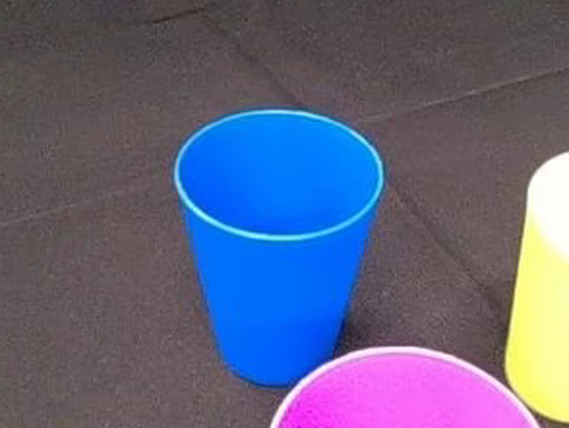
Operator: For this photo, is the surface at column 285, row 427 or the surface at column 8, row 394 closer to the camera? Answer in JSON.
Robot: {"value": "surface at column 285, row 427"}
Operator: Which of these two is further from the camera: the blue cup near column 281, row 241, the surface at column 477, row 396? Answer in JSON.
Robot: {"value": "blue cup near column 281, row 241"}
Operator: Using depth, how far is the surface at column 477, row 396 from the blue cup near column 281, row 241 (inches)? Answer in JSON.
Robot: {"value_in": 3}
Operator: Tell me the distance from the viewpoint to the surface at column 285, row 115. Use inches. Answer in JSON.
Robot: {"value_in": 10}
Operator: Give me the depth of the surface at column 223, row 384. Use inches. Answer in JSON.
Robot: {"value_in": 11}
